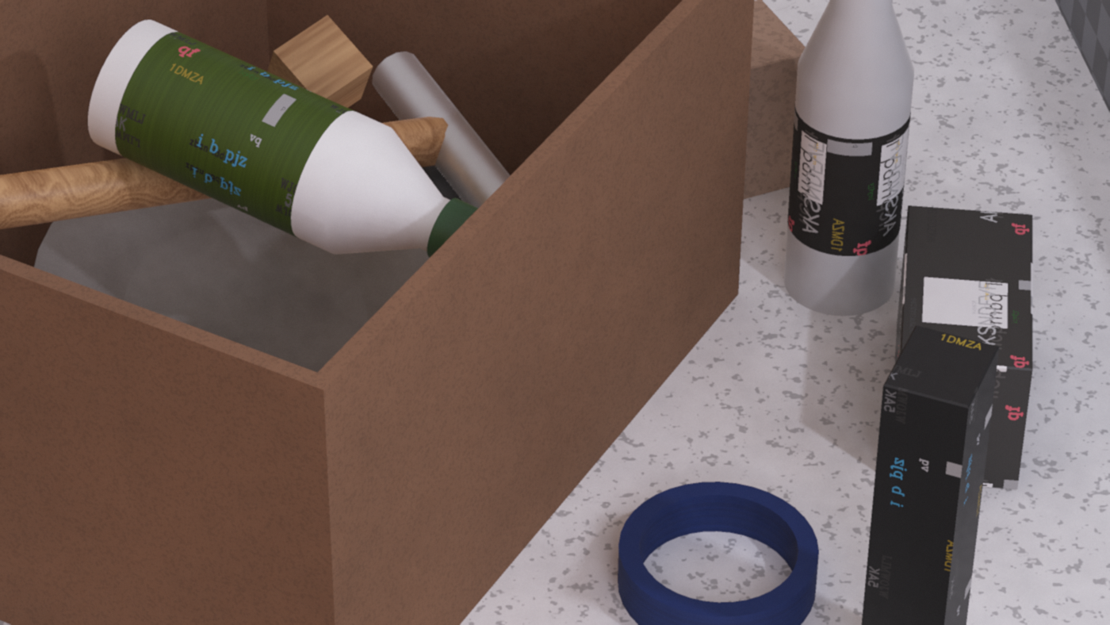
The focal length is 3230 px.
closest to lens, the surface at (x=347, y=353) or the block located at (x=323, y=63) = The surface at (x=347, y=353).
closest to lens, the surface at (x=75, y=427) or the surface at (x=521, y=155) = The surface at (x=75, y=427).
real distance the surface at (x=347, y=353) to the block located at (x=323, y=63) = 0.26m.
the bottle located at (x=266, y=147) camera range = 1.47m.
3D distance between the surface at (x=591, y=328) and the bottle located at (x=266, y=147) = 0.19m.
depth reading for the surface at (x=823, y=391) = 1.67m.
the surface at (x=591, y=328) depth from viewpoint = 1.56m.
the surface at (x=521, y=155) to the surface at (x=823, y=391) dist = 0.22m.
